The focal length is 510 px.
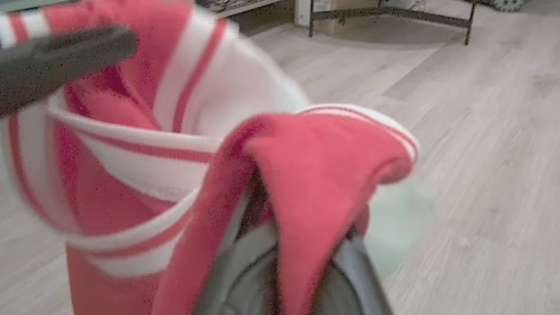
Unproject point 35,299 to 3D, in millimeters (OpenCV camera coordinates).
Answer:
(-417, 239, 933)

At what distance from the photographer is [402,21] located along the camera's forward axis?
2719 mm

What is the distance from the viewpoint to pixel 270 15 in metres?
2.731

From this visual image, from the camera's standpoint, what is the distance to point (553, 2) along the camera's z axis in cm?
326.8

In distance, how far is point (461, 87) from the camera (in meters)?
1.863

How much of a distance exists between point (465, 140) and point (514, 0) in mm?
1980

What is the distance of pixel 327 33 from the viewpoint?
244.9 cm

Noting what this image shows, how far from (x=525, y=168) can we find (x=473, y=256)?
1.423 feet

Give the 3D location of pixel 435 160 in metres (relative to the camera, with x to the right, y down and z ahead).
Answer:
(0.413, 0.007, 1.383)

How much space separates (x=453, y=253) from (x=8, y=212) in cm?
93.2

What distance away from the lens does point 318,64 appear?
2040mm

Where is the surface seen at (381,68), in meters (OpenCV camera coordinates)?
(0.410, -0.356, 2.040)

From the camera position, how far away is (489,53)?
7.297ft

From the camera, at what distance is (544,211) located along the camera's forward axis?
1182 millimetres

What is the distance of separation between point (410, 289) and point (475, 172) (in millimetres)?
490

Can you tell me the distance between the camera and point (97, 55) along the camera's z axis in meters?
0.196
